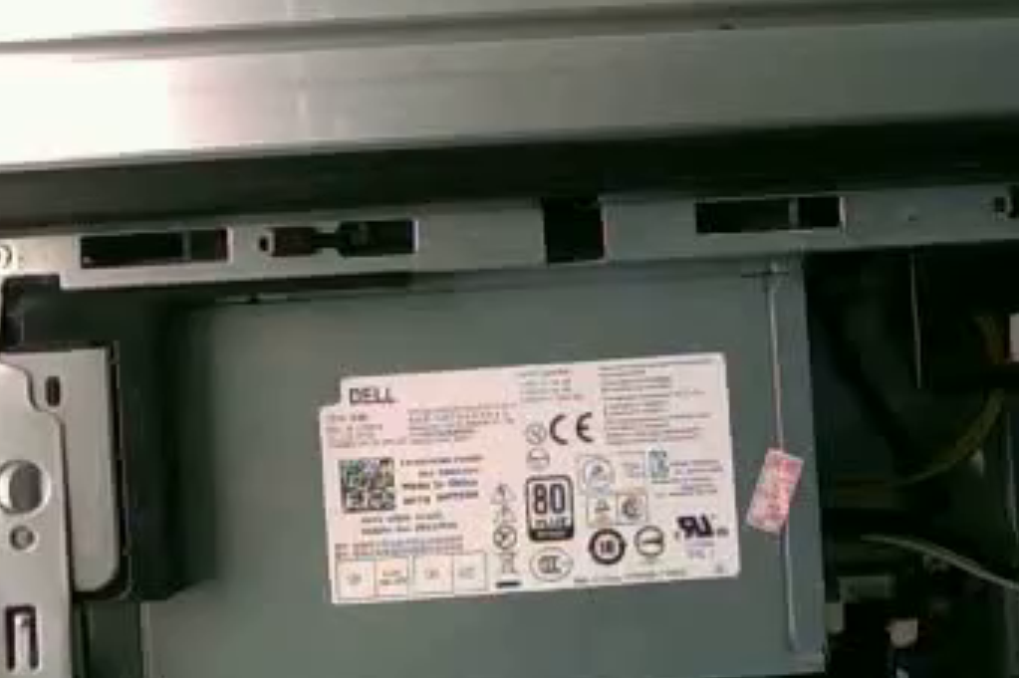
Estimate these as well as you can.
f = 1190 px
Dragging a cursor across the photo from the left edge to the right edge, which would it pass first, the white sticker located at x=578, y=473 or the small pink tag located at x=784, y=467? the white sticker
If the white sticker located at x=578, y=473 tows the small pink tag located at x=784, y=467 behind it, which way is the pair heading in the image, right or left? left
